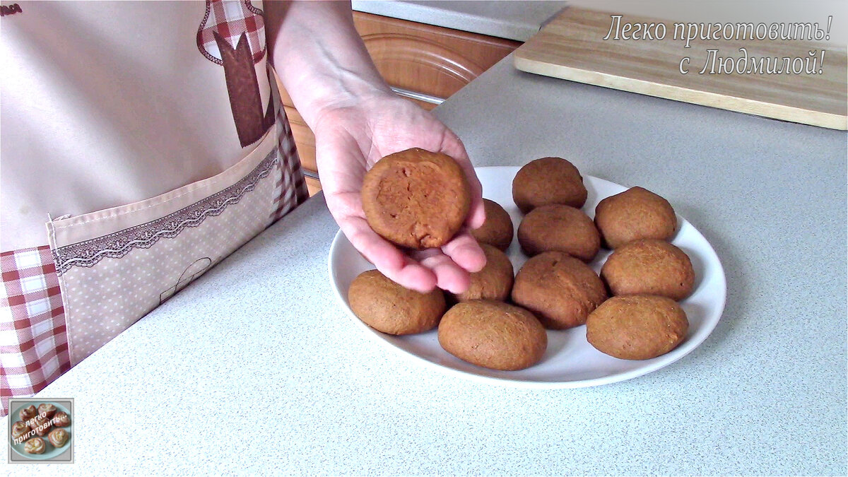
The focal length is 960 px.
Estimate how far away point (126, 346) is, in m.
0.60
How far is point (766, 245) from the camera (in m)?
0.71
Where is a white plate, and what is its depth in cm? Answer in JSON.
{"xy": [563, 344], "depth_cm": 60.8}
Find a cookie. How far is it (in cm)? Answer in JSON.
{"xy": [416, 198], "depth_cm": 60.5}
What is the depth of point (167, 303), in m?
0.64
